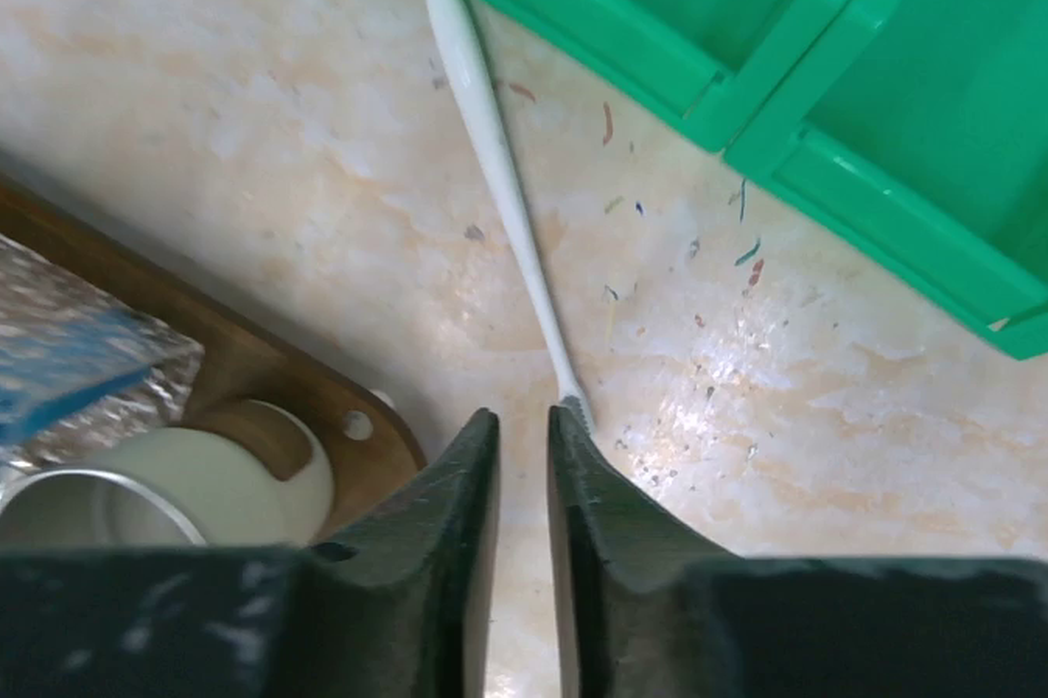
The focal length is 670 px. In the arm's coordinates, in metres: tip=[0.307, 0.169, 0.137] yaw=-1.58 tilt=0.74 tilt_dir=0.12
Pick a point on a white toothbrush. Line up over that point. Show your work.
White toothbrush: at (503, 168)
Going straight down, the gripper lands at: (564, 340)
Gap right in the image ~ -0.024 m
Gap up in the image ~ 0.066 m
Image right, in the arm's axes = (cos(yaw), sin(yaw)) = (cos(-1.58), sin(-1.58)) = (-0.009, -1.000)
Image up, in the arm's axes = (-sin(yaw), cos(yaw)) = (1.000, -0.009)
Move = gap right * image right + gap up * image up = -0.024 * (-0.009, -1.000) + 0.066 * (1.000, -0.009) = (0.066, 0.023) m
New position = tip + move = (0.307, 0.169) + (0.066, 0.023) = (0.373, 0.192) m
Length of the move = sqrt(0.066**2 + 0.023**2) = 0.070 m
Lined up to begin with (within 0.02 m)? 0.070 >= 0.02, so no
